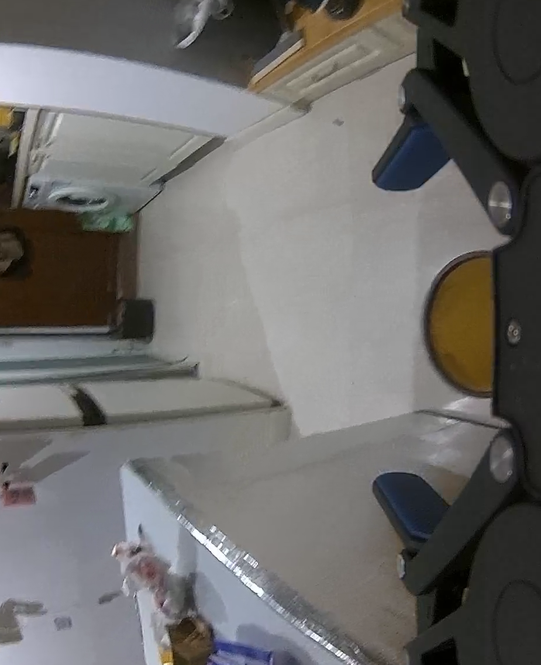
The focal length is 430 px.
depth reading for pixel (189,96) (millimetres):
1281
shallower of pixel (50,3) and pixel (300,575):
pixel (300,575)
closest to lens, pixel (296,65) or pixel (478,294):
pixel (478,294)
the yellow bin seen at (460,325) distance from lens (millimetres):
797
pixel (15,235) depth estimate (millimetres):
2680
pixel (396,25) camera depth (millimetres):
857
